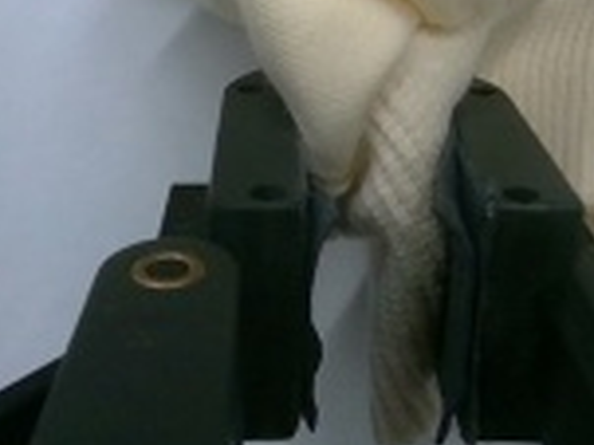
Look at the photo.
What's the depth to the spot at (x=139, y=167) in centimeters?
13.7 centimeters

Measure how much further back the spot at (x=422, y=269) is relative to the spot at (x=88, y=399). (in centimeters)
3.5 centimeters

Figure out whether the spot at (x=123, y=443) or the spot at (x=458, y=411) is nearer the camera.
the spot at (x=123, y=443)

If I'm looking through this camera, how far away is the spot at (x=505, y=187) in centimeters?
8.2 centimeters

the depth at the spot at (x=273, y=399) in centimeters?
8.4 centimeters

Tell me how far it is between the spot at (x=139, y=167) and the spot at (x=88, y=399). (in centimeters)
8.0 centimeters

